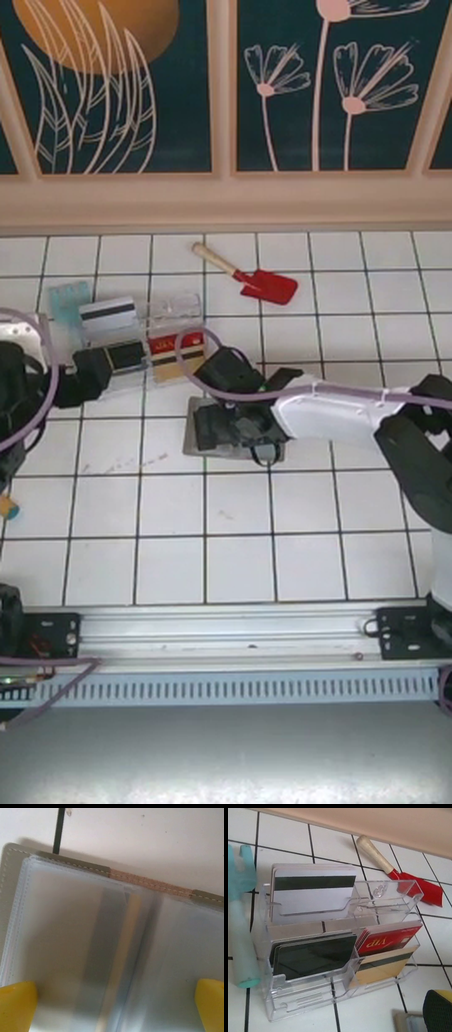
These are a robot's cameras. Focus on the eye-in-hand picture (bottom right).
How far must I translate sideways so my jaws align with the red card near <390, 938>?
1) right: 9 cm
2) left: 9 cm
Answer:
1) right: 9 cm
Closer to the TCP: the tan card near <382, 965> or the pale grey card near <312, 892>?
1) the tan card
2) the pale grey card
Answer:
2) the pale grey card
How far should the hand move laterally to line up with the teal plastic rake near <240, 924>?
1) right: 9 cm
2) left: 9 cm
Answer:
2) left: 9 cm
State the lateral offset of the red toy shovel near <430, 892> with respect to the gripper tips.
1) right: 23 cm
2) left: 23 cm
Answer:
1) right: 23 cm
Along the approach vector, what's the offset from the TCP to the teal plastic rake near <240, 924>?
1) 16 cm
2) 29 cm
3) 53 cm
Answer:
1) 16 cm
